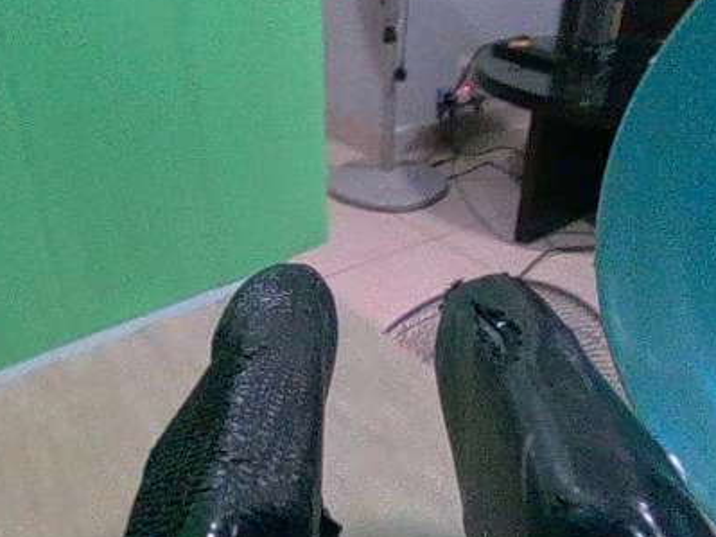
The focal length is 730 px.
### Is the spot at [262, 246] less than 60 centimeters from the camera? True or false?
True.

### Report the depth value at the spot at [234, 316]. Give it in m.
0.080 meters or so.

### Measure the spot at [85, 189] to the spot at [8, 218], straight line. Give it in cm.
roughly 4.1 centimeters

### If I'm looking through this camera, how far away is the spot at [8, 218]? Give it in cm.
It's roughly 35.8 centimeters from the lens.

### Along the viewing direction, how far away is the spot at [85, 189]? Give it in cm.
Looks like 37.6 centimeters.

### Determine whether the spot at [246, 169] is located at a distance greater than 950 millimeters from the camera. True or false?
False.

